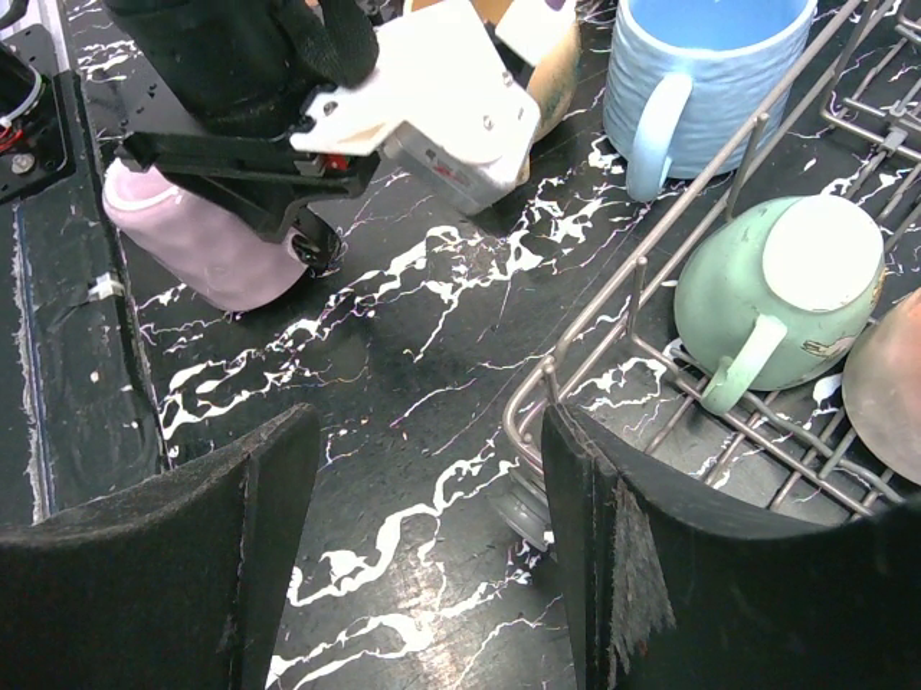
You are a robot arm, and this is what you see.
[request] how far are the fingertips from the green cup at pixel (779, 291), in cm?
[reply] 15.7 cm.
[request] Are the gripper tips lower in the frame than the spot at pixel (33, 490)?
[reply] No.
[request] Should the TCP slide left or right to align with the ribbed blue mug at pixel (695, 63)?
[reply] Right.
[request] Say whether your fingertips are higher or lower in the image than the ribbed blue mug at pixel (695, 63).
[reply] Lower.
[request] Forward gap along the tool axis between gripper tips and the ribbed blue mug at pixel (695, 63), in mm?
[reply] 187 mm.
